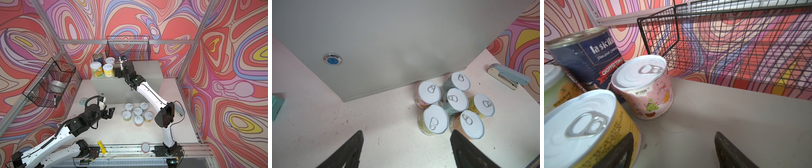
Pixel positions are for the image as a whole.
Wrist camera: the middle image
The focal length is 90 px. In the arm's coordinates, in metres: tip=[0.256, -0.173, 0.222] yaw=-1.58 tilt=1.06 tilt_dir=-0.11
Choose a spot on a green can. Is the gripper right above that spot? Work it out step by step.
Green can: at (433, 120)
Where the gripper would land: (391, 144)
Offset right in the picture ~ 0.108 m
Offset up in the picture ~ 0.052 m
Picture right, in the arm's axes = (cos(yaw), sin(yaw)) = (cos(-1.58), sin(-1.58)) = (-0.009, -1.000)
Picture up, in the arm's axes = (-sin(yaw), cos(yaw)) = (1.000, -0.009)
Move = offset right * picture right + offset up * picture up = 0.108 * (-0.009, -1.000) + 0.052 * (1.000, -0.009) = (0.051, -0.108) m
New position = tip + move = (0.256, -0.173) + (0.051, -0.108) = (0.307, -0.281) m
Length of the move = sqrt(0.051**2 + (-0.108)**2) = 0.119 m
Lined up (within 0.02 m)? 0.119 >= 0.02, so no
